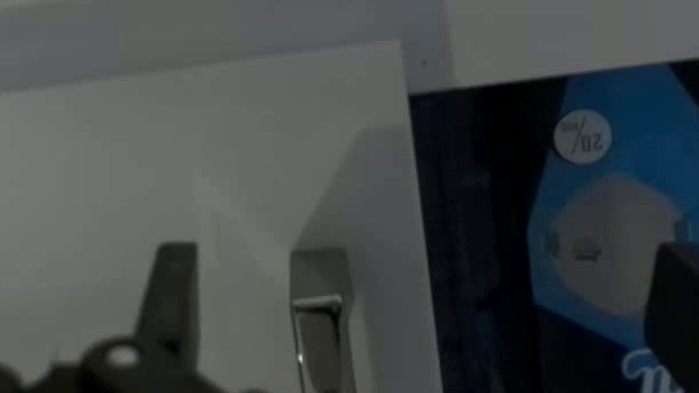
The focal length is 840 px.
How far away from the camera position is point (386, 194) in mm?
233

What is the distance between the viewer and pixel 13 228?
0.776ft

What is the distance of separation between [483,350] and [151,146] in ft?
0.552

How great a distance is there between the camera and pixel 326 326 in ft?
0.694

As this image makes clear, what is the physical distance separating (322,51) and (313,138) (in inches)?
0.94

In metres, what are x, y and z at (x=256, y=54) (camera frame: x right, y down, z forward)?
(-0.028, -0.042, 0.246)

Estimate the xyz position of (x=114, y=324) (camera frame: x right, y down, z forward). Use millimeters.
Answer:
(-69, 37, 239)

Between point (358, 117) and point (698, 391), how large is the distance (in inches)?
4.48

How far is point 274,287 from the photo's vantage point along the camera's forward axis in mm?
236

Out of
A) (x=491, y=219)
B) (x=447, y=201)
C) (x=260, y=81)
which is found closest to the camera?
(x=260, y=81)

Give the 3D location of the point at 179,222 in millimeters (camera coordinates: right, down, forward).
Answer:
(-49, 7, 235)

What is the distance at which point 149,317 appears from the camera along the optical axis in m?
0.126

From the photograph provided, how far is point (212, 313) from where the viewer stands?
0.777 ft

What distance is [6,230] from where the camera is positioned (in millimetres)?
237

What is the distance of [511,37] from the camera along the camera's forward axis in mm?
247

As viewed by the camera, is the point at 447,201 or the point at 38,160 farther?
the point at 447,201

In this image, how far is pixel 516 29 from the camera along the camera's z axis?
246 mm

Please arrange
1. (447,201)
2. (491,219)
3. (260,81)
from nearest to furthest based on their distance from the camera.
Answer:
1. (260,81)
2. (447,201)
3. (491,219)

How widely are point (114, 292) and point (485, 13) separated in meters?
0.134

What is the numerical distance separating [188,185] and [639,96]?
199 millimetres

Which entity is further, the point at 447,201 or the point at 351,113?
the point at 447,201

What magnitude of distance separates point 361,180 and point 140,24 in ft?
0.267

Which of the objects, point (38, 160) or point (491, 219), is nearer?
point (38, 160)
